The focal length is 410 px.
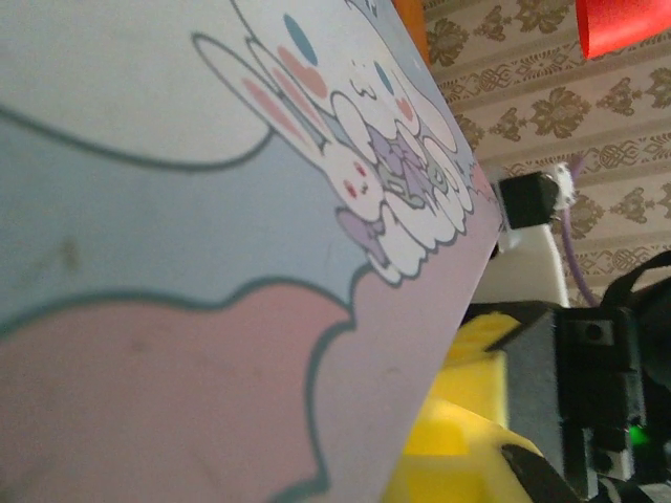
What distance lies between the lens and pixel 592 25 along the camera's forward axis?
1.182 feet

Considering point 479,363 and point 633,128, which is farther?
point 633,128

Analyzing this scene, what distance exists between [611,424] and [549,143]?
0.515m

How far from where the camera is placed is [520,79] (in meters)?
0.567

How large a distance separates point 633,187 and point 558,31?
9.01 inches

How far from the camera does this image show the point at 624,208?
53.8 cm

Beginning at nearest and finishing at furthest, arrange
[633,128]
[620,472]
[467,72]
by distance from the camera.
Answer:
[620,472] < [633,128] < [467,72]

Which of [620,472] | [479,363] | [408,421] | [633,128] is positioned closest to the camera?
[408,421]

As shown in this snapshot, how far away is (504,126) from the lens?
1.919 ft

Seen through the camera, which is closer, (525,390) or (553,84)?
(525,390)

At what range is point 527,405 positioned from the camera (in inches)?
4.76

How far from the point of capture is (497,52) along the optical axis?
0.574 meters

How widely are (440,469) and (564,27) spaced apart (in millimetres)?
645

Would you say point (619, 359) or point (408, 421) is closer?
point (408, 421)

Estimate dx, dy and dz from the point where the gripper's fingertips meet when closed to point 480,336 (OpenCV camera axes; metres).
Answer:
(0.044, -0.007, 0.038)

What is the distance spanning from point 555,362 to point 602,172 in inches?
20.01

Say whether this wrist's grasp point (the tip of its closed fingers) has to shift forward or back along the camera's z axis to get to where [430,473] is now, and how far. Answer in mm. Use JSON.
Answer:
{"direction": "back", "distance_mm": 35}

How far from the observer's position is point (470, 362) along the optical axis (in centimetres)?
11.3

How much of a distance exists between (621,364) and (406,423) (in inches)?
4.92

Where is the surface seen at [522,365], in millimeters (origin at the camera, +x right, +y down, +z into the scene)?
(55, 34, 121)

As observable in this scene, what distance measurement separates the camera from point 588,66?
530 mm

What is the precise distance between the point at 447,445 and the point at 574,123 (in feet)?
1.978

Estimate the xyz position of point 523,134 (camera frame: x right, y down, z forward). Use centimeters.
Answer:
(26.2, -16.7, 57.6)

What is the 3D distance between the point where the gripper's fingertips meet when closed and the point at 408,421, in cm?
3.6

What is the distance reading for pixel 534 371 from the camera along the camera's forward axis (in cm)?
12.7

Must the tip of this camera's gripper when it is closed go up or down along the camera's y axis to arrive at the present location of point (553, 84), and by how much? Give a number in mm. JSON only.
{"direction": "up", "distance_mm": 263}

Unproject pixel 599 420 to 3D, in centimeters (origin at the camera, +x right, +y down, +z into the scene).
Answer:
(9.0, 5.9, 14.0)
